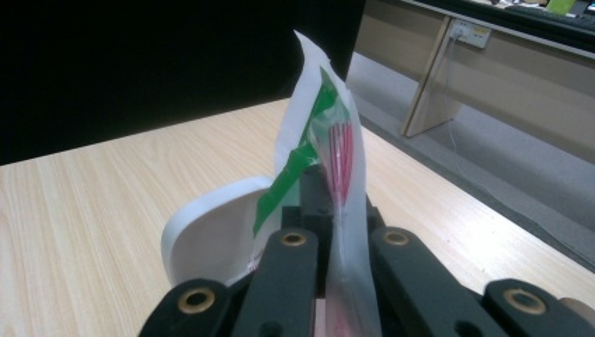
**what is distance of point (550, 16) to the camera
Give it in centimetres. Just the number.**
120.9

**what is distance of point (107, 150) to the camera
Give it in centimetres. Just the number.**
43.2

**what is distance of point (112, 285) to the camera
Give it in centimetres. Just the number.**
28.6

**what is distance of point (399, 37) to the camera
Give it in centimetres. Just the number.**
169.1

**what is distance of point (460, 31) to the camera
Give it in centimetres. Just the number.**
143.5

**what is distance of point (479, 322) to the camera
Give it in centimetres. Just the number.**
4.8

